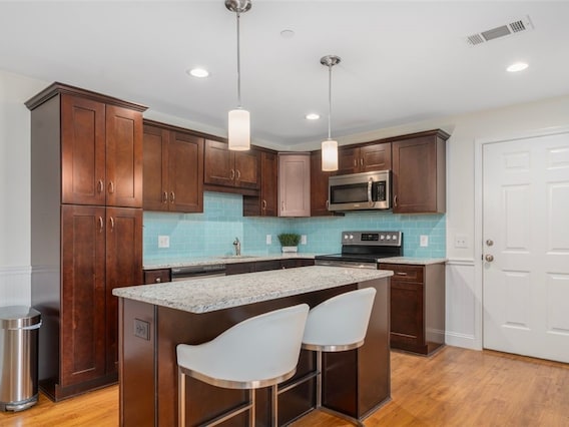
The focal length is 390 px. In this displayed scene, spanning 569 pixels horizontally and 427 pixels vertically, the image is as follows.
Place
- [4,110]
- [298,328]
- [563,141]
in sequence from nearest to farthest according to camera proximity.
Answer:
[298,328] → [4,110] → [563,141]

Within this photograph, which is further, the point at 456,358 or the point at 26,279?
the point at 456,358

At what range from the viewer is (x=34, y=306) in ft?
9.89

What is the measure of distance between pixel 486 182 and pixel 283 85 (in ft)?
7.66

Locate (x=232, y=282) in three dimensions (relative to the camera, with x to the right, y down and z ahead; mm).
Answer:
(-294, 390, 2232)

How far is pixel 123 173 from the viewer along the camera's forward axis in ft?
10.2

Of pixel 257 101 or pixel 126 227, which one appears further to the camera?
pixel 257 101

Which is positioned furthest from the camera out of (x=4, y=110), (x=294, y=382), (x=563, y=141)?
(x=563, y=141)

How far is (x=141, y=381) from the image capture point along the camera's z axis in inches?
71.8

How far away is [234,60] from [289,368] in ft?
6.99

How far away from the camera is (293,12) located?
87.7 inches

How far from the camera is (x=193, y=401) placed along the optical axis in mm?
1953

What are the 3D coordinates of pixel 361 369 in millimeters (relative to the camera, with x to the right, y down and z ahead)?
(488, 993, 2532)

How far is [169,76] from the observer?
3.14 metres

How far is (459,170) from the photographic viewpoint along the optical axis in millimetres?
4278

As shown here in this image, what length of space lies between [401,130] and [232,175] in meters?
2.04

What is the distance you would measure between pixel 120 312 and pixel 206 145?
2.56m

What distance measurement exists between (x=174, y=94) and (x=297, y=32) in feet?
5.08

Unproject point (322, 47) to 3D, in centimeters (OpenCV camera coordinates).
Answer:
(25, -112, 267)

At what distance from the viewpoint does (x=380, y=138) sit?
185 inches

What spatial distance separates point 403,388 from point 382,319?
70 centimetres

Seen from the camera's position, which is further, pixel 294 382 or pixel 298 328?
pixel 294 382

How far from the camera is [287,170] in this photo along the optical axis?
5136 millimetres
